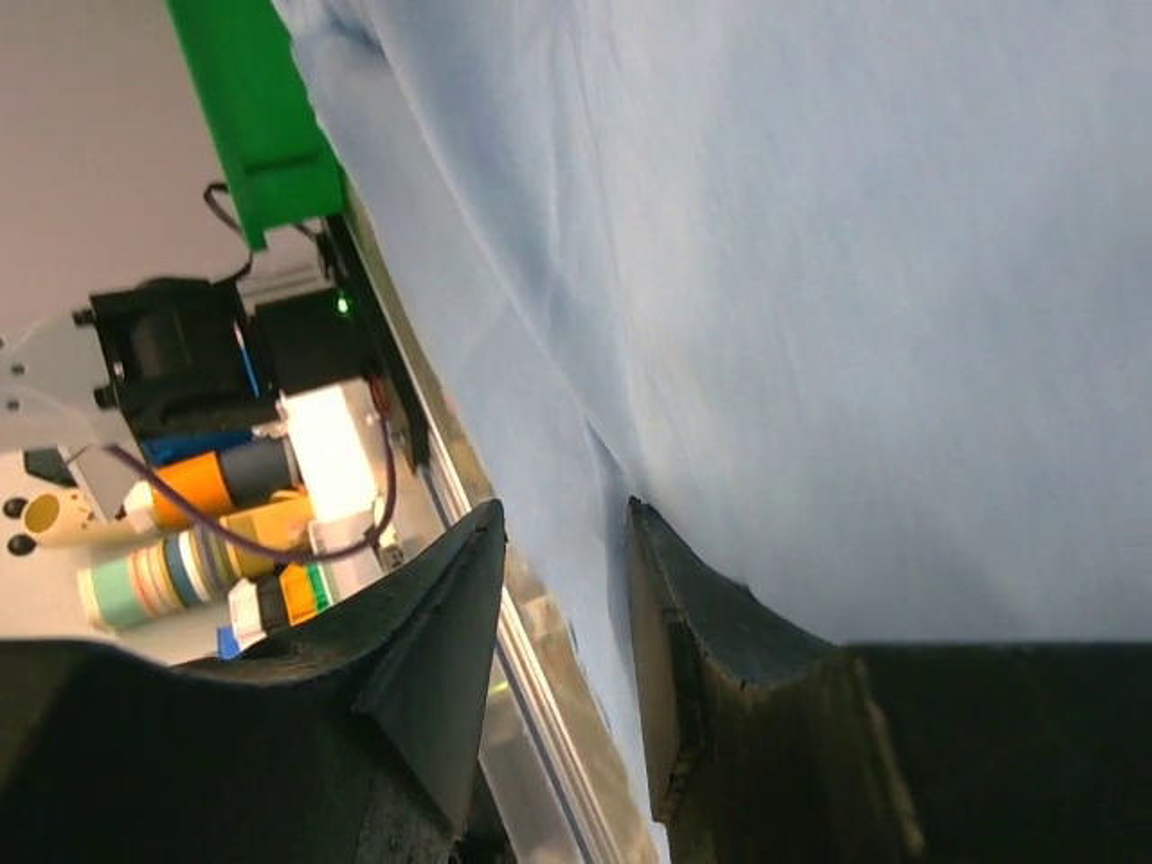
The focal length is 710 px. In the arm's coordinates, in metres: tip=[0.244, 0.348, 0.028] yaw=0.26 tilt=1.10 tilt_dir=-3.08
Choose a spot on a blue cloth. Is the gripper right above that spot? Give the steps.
Blue cloth: pixel (634, 220)
Going straight down, the gripper lands at: (645, 485)
Error right in the image ≈ -0.012 m
Error up in the image ≈ 0.056 m
Image right, in the arm's axes = (cos(yaw), sin(yaw)) = (cos(0.26), sin(0.26)) = (0.966, 0.257)
Image up, in the arm's axes = (-sin(yaw), cos(yaw)) = (-0.257, 0.966)
Move = error right * image right + error up * image up = -0.012 * (0.966, 0.257) + 0.056 * (-0.257, 0.966) = (-0.026, 0.051) m
Goal = tip + move = (0.244, 0.348) + (-0.026, 0.051) = (0.218, 0.399) m
Length of the move = sqrt((-0.026)^2 + 0.051^2) = 0.057 m
Lined up (within 0.02 m)? 0.057 >= 0.02, so no
